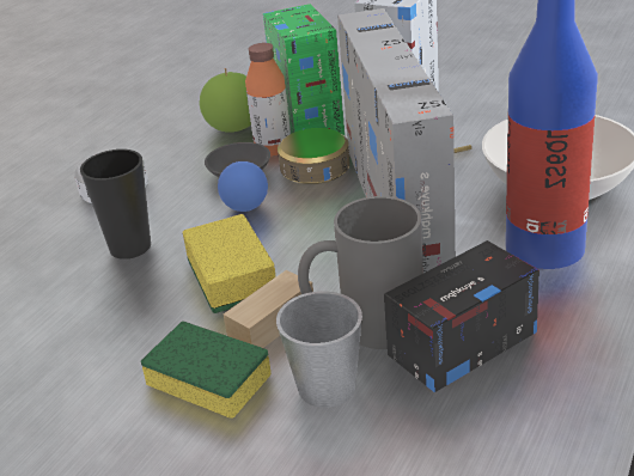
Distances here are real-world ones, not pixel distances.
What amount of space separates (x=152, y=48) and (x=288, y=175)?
539mm

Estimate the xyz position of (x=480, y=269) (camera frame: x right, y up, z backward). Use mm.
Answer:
(139, -27, -789)

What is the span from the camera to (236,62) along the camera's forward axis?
4.606 feet

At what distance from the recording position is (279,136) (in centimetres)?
112.7

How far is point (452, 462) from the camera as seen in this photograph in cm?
70.6

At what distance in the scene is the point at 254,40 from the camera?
1.478m

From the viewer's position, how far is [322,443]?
0.732m

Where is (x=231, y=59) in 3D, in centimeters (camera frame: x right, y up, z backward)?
(-13.4, 28.2, -141.8)

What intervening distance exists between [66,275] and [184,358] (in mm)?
237

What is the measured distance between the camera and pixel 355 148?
105.4 cm

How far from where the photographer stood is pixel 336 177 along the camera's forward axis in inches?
42.16

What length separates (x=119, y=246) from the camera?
96.3 centimetres

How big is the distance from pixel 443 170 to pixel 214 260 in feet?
0.780

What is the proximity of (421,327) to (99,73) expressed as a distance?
2.848ft

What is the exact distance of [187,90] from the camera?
133.3 centimetres

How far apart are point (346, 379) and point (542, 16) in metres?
0.350

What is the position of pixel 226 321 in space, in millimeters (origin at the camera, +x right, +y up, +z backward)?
(-82, -76, -830)
